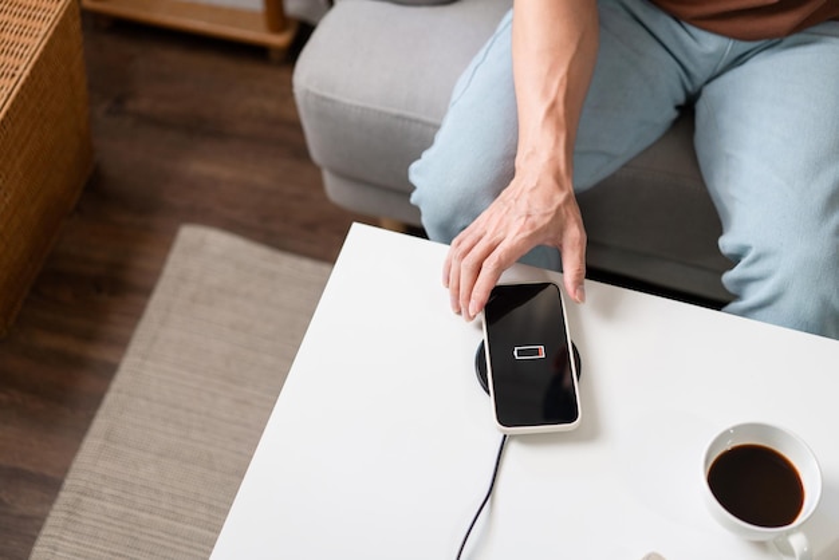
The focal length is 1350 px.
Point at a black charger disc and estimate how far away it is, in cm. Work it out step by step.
Position in the image: (483, 365)
Edges: (475, 367), (579, 359)
Size in pixels = √((579 − 475)² + (367 − 359)²) = 104 px
Physical size ≈ 9.0 cm
Depth = focal length × physical size ÷ size in pixels = 1350 × 9.0 ÷ 104 = 116.8 cm
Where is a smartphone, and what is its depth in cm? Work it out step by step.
Position in the image: (530, 359)
Edges: (519, 284), (540, 432)
Size in pixels = √((540 − 519)² + (432 − 284)²) = 149 px
Physical size ≈ 12.8 cm
Depth = focal length × physical size ÷ size in pixels = 1350 × 12.8 ÷ 149 = 116.0 cm
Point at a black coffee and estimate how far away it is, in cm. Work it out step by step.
Position in the image: (757, 485)
Edges: (713, 462), (800, 508)
Size in pixels = √((800 − 713)² + (508 − 462)²) = 98 px
Physical size ≈ 7.9 cm
Depth = focal length × physical size ÷ size in pixels = 1350 × 7.9 ÷ 98 = 108.8 cm
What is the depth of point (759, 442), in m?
1.09
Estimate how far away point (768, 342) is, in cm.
118.4
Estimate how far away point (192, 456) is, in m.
1.59
